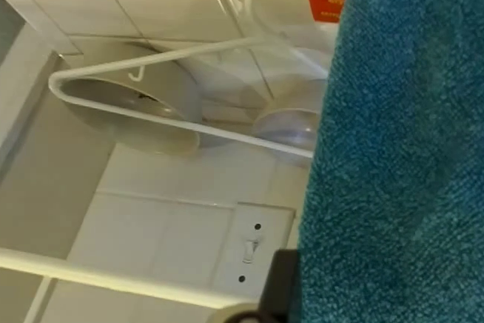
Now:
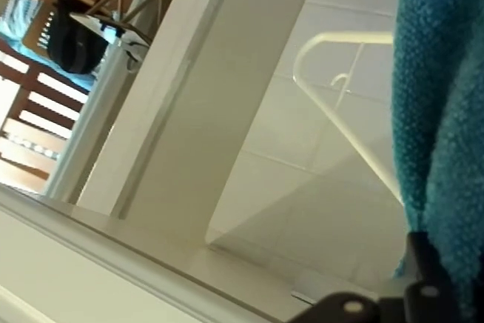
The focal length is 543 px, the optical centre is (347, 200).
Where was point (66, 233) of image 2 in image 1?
out of view
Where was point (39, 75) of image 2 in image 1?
out of view
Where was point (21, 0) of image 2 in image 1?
out of view
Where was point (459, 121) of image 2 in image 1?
moved
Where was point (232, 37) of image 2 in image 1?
[7, 236]
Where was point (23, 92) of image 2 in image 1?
out of view
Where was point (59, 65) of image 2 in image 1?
out of view
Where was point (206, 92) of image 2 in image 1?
out of view
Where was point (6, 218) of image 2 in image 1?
out of view
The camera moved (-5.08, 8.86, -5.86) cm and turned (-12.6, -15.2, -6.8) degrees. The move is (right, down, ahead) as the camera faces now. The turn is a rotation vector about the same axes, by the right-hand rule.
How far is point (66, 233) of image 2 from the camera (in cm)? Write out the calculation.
Match in image 1: out of view, so can't triangulate
Depth by eye ≈ 37.1 cm
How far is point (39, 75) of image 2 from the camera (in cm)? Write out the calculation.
Match in image 1: out of view, so can't triangulate
Depth by eye ≈ 496.1 cm
